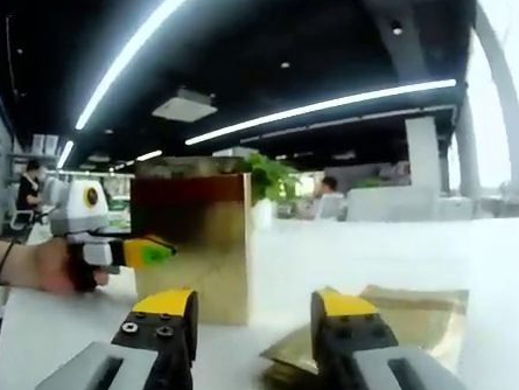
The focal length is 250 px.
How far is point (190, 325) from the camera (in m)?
0.086
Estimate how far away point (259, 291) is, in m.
0.325
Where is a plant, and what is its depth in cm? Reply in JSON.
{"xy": [273, 178], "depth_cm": 97.4}
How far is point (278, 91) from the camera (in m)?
4.098
